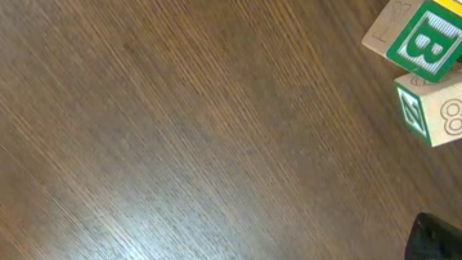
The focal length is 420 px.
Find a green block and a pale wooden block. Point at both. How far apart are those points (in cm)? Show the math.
Green block: pixel (436, 36), depth ≈ 18.8 cm
Pale wooden block: pixel (448, 106), depth ≈ 19.9 cm
Difference across the image ≈ 3.4 cm
Depth difference = 19.9 − 18.8 = 1.1 cm
Total distance = √(difference across the image² + depth difference²) = √(3.4² + 1.1²) = 3.6 cm
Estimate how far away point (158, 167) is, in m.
0.254
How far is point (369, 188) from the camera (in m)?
0.251
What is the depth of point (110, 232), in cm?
27.3
